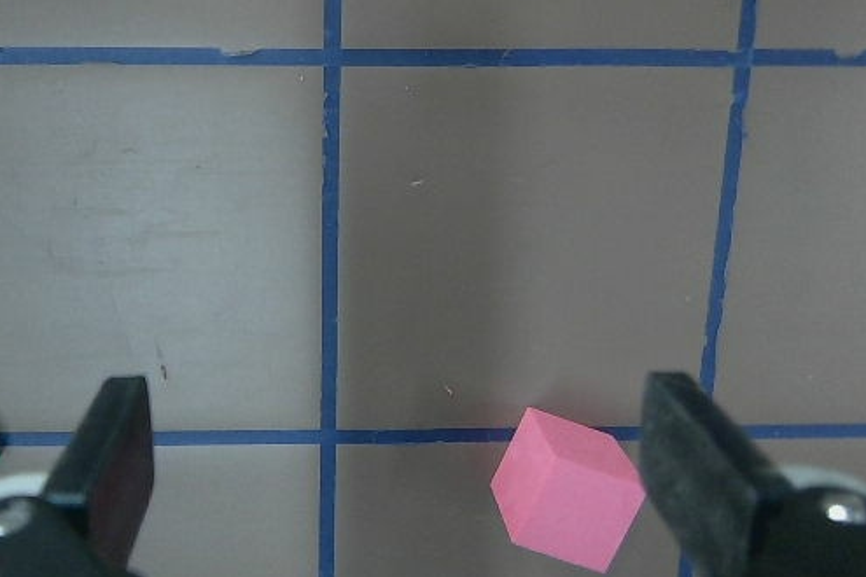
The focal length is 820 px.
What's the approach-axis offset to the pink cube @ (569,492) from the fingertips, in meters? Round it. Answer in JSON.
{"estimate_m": 0.27}
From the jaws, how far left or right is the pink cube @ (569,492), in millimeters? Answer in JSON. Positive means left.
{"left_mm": -113}
